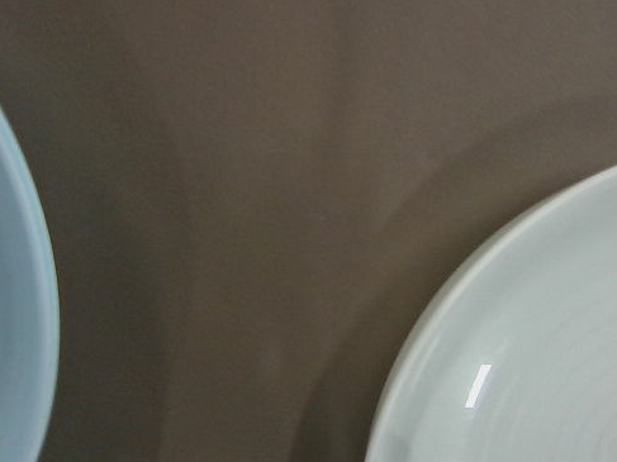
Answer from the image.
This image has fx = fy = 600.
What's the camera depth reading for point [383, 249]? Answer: 5.8 inches.
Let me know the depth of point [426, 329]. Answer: 5.7 inches.
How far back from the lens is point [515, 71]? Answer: 5.7 inches.
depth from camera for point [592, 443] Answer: 6.4 inches.
